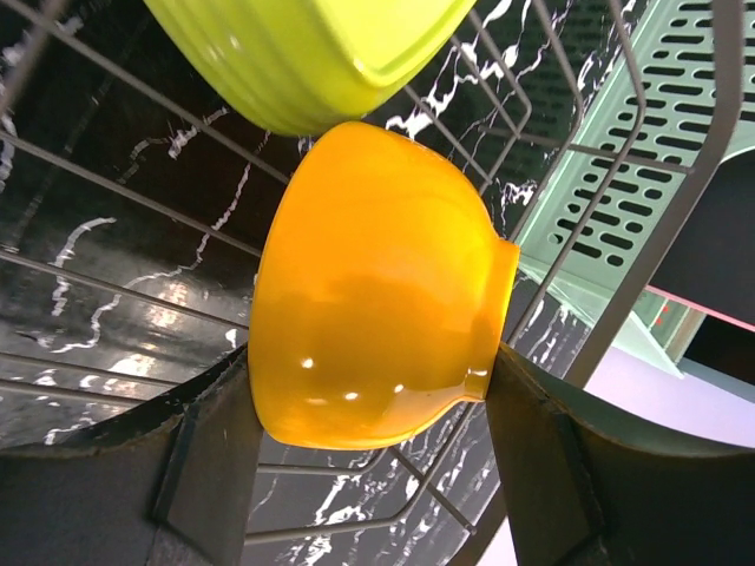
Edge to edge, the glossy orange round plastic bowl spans 2.6 in.
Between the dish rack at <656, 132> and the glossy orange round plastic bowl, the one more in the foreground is the glossy orange round plastic bowl.
